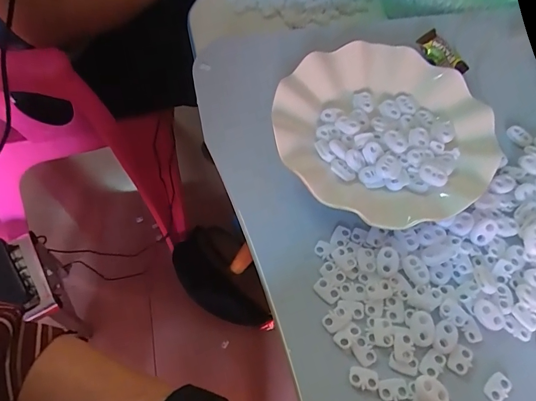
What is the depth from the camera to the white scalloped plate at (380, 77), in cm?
32.5
